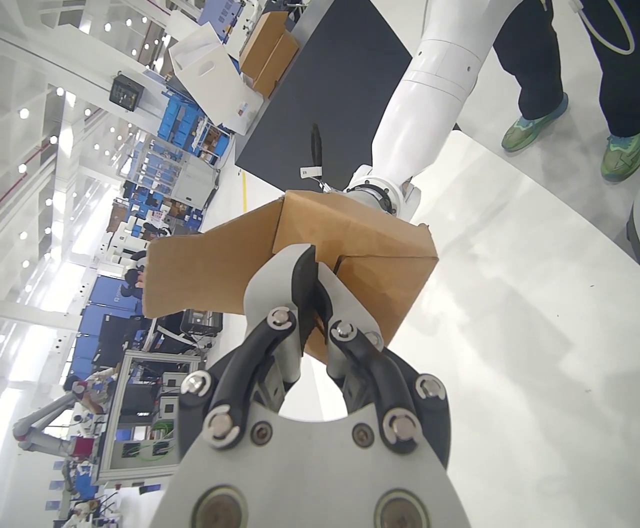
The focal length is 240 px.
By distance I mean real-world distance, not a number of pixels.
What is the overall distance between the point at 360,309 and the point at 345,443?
0.173 feet

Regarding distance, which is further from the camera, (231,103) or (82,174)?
(82,174)

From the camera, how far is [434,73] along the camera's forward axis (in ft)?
0.881

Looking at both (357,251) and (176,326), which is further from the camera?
(176,326)

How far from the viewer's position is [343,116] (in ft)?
3.140

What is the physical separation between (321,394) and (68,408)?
3377mm

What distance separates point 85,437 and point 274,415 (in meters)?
3.538

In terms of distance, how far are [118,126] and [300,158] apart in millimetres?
6937

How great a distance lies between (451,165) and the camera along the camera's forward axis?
48.1cm

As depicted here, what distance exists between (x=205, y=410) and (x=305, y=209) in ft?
0.351

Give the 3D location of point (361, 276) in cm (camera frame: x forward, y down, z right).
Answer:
(14.0, 0.5, 2.9)

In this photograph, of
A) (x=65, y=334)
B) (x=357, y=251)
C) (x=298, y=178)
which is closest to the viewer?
(x=357, y=251)

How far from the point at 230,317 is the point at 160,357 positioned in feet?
3.010

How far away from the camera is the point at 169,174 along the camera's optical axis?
200.51 inches

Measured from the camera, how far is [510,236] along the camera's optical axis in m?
0.370

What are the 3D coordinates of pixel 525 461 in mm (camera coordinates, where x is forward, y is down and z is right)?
(278, 253, 278)

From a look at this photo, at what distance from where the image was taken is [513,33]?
58.6 centimetres

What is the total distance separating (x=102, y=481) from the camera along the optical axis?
1877 millimetres

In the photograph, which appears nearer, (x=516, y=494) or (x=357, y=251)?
(x=357, y=251)

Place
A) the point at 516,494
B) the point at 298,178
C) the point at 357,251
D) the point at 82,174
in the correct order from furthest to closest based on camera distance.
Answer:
the point at 82,174, the point at 298,178, the point at 516,494, the point at 357,251

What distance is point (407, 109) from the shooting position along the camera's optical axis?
28.4 cm

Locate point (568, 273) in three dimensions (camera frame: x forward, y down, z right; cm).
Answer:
(30.1, 0.8, 34.8)

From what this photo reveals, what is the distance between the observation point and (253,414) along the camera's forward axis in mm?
63
